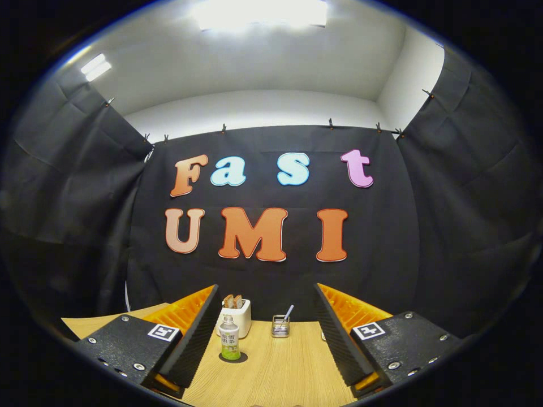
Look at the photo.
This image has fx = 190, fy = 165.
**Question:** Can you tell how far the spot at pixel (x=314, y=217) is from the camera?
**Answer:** Looks like 0.86 meters.

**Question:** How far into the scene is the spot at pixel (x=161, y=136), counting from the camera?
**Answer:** I'd estimate 1.63 meters.

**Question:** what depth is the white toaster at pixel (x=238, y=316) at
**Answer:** 0.52 meters from the camera.

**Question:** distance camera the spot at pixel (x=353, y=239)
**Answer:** Its depth is about 0.81 meters.

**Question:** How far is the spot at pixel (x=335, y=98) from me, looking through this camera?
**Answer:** I'd say 1.79 meters.

